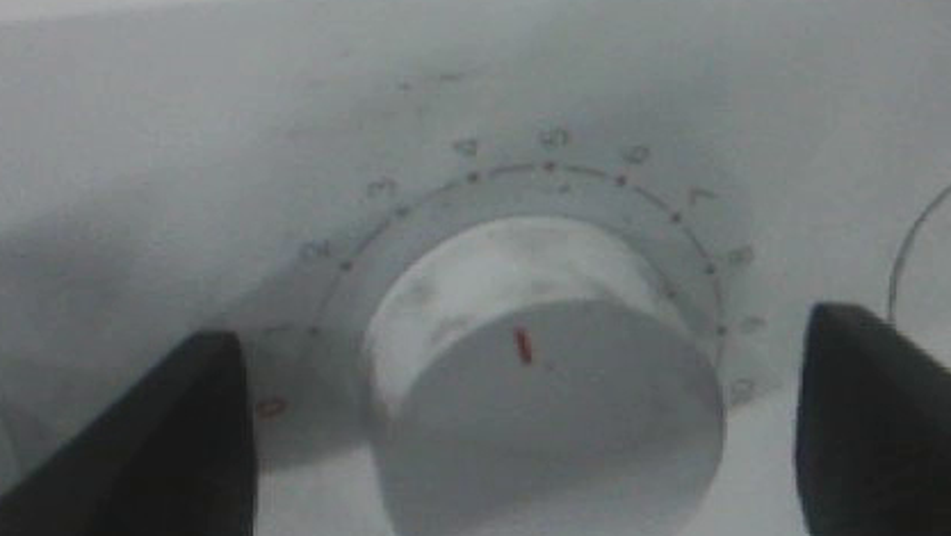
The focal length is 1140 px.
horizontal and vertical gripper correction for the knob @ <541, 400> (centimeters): 0.3 to the right; 1.4 up
